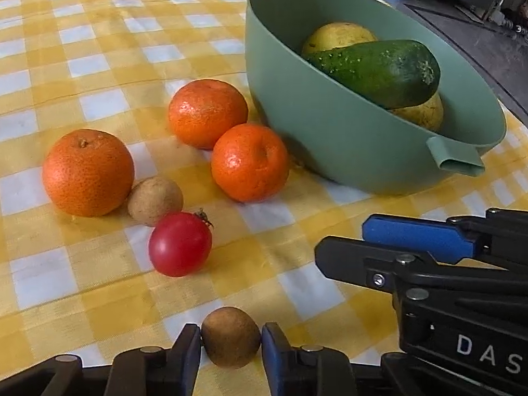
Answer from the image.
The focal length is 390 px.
In a largest-first ranking, would it be wrong to place the cherry tomato at <180, 239> ahead of the green bowl at <342, 136>?
yes
Swiping on a touchscreen showing this image from the cucumber straight over to the cherry tomato at <180, 239>, would the swipe go left or right?
left
Scanning the image like a line of Arabic text, which would you come to first, the cucumber or the cherry tomato at <180, 239>?
the cucumber
If a level laser beam moves upward across the image from its bottom, which of the cherry tomato at <180, 239> or the cucumber does it cross first?
the cherry tomato
If a gripper carried one of them right in front of its camera, which would leave more of the scene visible, the green bowl at <342, 136> or the cherry tomato at <180, 239>?
the cherry tomato
